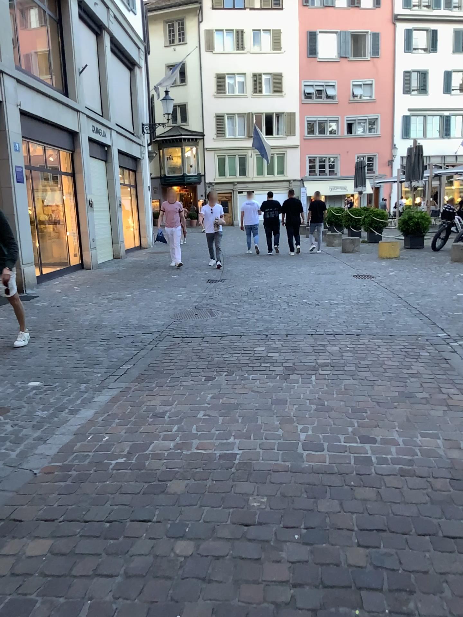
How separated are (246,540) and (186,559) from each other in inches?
9.6

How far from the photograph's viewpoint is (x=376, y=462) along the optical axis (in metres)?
2.54

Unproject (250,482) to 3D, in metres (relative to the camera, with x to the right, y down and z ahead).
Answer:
(0.10, 0.85, 2.41)

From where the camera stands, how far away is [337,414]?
317 centimetres

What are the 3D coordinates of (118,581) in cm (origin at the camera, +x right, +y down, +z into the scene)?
(-40, 99, 180)

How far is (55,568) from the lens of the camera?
1.90 metres

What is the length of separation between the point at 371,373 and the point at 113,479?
2.22m

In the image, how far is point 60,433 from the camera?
3143mm

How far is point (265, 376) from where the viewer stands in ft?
13.1

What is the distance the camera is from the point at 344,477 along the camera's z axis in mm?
2416

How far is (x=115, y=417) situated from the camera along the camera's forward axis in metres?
3.35

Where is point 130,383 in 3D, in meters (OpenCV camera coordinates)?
(-0.79, 0.64, 4.02)

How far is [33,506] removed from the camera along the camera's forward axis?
2.35 meters

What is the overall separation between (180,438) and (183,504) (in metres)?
0.70

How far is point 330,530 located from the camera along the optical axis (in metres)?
2.02

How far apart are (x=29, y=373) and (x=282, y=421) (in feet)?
7.85

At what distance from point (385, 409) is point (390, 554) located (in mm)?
1432
